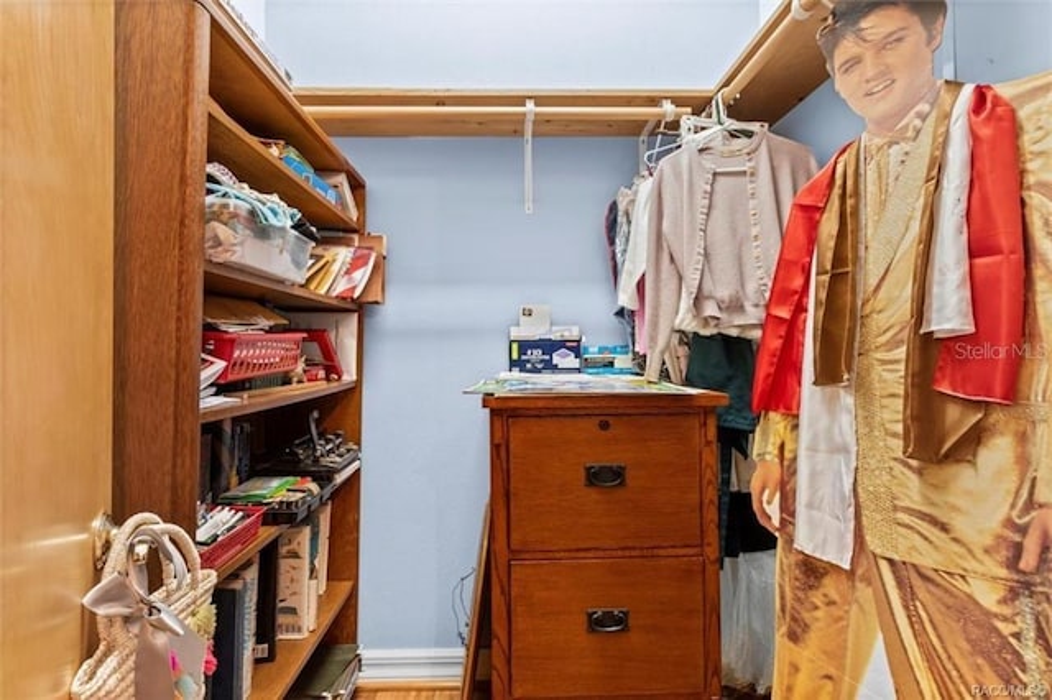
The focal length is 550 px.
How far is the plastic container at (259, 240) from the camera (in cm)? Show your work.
Edges: (204, 225), (310, 255)
Real size: about 20.0 cm
Size in the image = sqrt((310 - 204)^2 + (255 - 225)^2) = 110 px
Depth = focal length * real size / size in the image = 550 * 20.0 / 110 = 100.0 cm
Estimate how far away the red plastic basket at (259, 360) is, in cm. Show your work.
Edges: (202, 351), (301, 354)
Real size: about 19.8 cm
Size in the image = sqrt((301 - 202)^2 + (354 - 351)^2) = 99 px
Depth = focal length * real size / size in the image = 550 * 19.8 / 99 = 110.0 cm
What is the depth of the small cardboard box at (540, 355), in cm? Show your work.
Edges: (508, 355), (581, 355)
Real size: about 23.4 cm
Size in the image = 581 - 508 = 73 px
Depth = focal length * real size / size in the image = 550 * 23.4 / 73 = 176.3 cm
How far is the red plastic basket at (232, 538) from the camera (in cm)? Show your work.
Edges: (246, 506), (215, 569)
Real size: about 12.7 cm
Size in the image = sqrt((246 - 215)^2 + (569 - 506)^2) = 70 px
Depth = focal length * real size / size in the image = 550 * 12.7 / 70 = 99.8 cm
